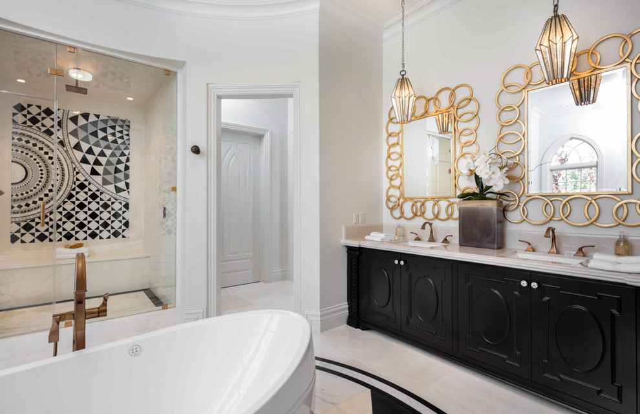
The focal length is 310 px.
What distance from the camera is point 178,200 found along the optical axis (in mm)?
2924

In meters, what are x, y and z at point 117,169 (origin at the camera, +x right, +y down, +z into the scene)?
(-1.86, -0.35, 2.90)

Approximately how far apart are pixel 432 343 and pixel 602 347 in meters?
1.01

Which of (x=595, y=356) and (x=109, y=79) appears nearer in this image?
(x=595, y=356)

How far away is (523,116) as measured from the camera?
7.62 feet

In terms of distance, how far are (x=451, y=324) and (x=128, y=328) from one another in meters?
2.68

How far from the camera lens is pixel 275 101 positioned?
469cm

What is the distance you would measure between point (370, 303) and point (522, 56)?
90.7 inches

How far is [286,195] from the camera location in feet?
15.4

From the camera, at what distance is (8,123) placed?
2410mm

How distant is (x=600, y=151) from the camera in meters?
1.97

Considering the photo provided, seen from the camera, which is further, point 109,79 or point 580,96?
point 109,79

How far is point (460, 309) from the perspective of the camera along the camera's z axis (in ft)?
7.13

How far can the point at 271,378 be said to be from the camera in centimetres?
138

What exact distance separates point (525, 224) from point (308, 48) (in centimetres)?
232

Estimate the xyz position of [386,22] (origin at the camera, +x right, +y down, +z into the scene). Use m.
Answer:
(0.69, -1.90, 3.23)

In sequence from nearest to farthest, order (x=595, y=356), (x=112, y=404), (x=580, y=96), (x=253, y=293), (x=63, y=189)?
(x=112, y=404) → (x=595, y=356) → (x=580, y=96) → (x=63, y=189) → (x=253, y=293)

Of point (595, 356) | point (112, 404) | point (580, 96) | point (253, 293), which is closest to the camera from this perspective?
point (112, 404)

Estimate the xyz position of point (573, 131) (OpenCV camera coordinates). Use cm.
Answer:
(167, -50, 208)

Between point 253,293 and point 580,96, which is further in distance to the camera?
point 253,293

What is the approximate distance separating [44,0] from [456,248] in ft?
11.8

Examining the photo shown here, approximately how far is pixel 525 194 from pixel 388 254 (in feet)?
3.65

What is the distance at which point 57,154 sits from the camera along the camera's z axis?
102 inches
